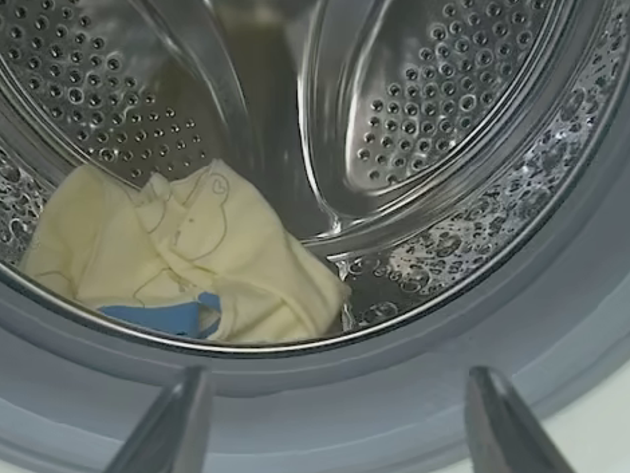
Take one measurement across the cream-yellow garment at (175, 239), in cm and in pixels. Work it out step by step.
Actual size ≈ 20.9 cm
Endpoints: (48, 205), (345, 285)
Size in pixels = √((345 - 48)² + (285 - 205)²) = 308 px
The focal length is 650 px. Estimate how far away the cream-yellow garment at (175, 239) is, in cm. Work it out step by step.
Distance from the camera = focal length × actual size / size in pixels = 650 × 20.9 / 308 = 44.1 cm
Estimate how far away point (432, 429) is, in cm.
24.5
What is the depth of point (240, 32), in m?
0.492
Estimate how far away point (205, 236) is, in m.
0.476
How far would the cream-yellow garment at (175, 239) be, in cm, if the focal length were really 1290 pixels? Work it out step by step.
Distance from the camera = focal length × actual size / size in pixels = 1290 × 20.9 / 308 = 87.5 cm
